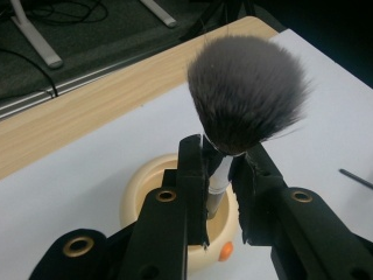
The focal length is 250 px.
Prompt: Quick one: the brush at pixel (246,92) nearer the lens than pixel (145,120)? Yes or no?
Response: Yes

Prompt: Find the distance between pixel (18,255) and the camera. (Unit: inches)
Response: Roughly 10.2 in

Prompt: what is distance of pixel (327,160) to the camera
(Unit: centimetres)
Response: Roughly 37.6 cm

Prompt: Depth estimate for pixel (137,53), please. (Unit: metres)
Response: Roughly 1.432 m

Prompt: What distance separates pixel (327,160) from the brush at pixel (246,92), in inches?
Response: Roughly 14.6 in

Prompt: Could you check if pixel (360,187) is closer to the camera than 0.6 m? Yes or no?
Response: Yes

